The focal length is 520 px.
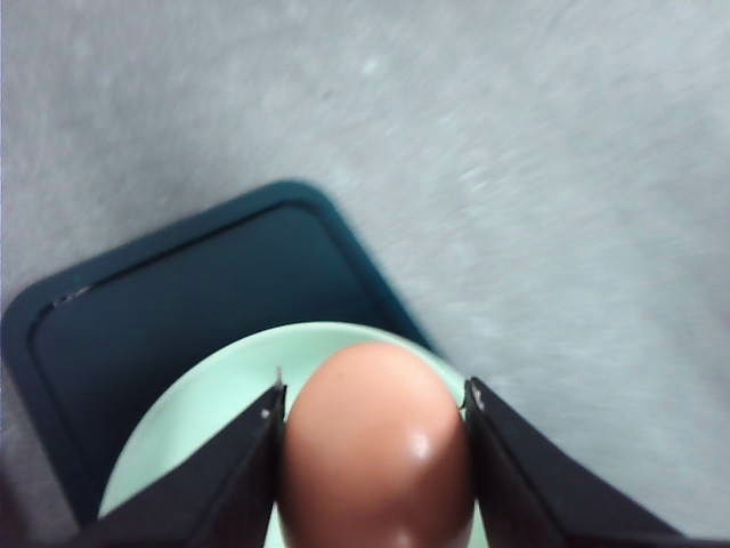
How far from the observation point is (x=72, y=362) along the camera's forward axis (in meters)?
0.22

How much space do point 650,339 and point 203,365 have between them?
23.5 centimetres

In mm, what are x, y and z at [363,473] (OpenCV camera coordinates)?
(-3, 35, 92)

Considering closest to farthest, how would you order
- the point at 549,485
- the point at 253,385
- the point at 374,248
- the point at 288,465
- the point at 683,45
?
1. the point at 549,485
2. the point at 288,465
3. the point at 253,385
4. the point at 374,248
5. the point at 683,45

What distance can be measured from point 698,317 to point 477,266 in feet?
0.43

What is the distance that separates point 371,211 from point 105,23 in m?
0.19

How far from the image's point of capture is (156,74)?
293 mm

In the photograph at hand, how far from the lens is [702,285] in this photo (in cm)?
30.6

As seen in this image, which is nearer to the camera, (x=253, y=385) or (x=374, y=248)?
(x=253, y=385)

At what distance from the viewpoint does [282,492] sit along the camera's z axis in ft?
0.34

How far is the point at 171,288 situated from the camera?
24.2 cm

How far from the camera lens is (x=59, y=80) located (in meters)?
0.28

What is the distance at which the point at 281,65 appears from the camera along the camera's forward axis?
0.31 m

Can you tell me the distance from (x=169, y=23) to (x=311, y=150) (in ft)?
0.39

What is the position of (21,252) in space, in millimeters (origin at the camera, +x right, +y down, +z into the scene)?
(-165, -9, 239)

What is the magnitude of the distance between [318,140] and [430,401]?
222 millimetres

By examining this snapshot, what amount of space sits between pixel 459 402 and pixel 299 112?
19.0 cm

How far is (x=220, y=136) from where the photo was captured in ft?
0.93

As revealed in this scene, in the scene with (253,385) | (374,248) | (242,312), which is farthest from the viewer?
(374,248)

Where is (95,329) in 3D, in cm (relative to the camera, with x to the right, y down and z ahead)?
(-12.5, 2.5, 22.8)

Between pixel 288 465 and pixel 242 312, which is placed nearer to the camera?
pixel 288 465

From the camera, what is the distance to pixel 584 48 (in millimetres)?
370

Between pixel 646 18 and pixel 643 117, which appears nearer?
pixel 643 117
